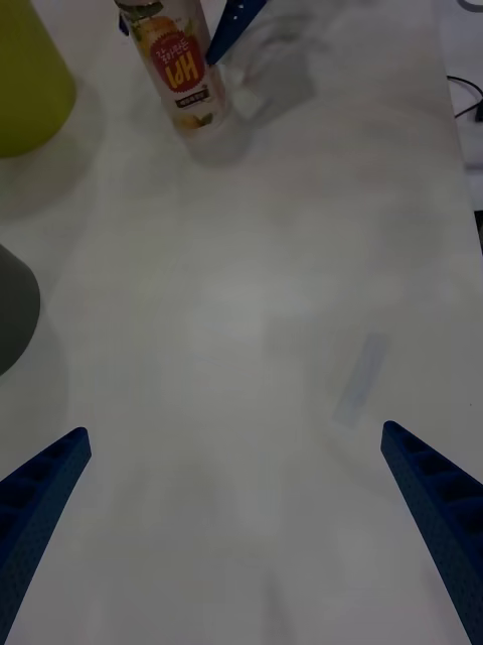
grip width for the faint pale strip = 1.9 centimetres.
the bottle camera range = 35.3 centimetres.
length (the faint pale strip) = 8.2 centimetres.
